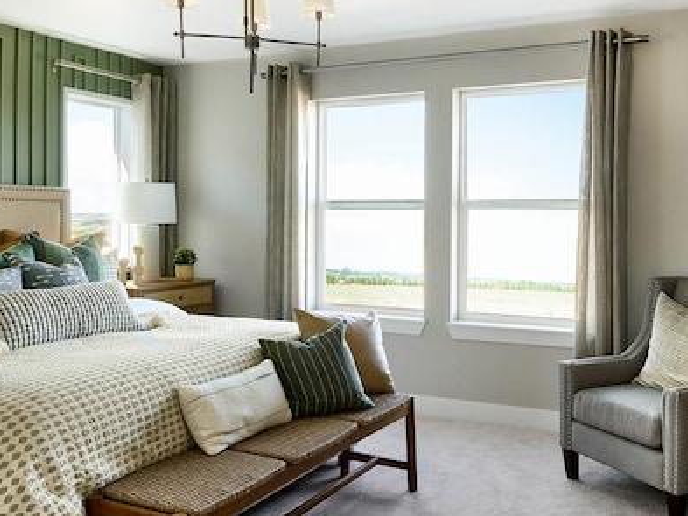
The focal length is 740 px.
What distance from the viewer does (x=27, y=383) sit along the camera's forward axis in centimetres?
237

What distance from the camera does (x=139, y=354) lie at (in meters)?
2.88

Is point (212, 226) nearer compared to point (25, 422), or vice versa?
point (25, 422)

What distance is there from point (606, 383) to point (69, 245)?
3.25 m

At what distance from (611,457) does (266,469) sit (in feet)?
5.61

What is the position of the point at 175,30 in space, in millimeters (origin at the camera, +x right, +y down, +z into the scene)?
(-1039, -1411, 4664)

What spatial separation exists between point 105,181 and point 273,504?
3.00m

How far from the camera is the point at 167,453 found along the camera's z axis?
2584 mm

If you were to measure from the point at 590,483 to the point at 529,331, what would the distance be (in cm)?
119

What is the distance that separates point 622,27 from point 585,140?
2.25 feet

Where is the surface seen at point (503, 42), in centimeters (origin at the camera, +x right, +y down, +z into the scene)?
(99, -133, 454)

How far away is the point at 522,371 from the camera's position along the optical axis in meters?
4.54

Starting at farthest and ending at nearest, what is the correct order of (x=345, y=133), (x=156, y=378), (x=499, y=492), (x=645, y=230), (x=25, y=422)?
1. (x=345, y=133)
2. (x=645, y=230)
3. (x=499, y=492)
4. (x=156, y=378)
5. (x=25, y=422)

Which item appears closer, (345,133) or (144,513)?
(144,513)

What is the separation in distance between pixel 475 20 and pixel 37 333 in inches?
116

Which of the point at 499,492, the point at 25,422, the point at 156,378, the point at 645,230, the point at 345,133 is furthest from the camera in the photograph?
the point at 345,133

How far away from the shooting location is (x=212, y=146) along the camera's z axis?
558 cm

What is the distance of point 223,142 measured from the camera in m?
5.54

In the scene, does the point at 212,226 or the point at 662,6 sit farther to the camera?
the point at 212,226

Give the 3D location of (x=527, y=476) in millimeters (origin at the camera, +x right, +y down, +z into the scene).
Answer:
(920, 1095, 3623)

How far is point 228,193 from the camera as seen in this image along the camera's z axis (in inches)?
218

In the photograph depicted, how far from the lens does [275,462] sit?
253cm

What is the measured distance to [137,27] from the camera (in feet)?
15.2
